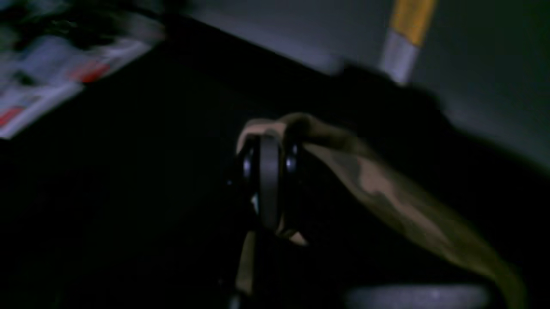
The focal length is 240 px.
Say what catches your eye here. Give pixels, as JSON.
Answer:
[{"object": "camo t-shirt", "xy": [387, 189]}]

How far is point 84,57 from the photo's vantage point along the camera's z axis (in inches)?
24.02

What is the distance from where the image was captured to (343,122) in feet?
1.520

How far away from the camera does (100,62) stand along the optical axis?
1.962 feet

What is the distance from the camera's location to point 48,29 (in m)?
0.638

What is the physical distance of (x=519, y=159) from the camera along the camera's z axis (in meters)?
0.401

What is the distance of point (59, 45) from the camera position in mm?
640
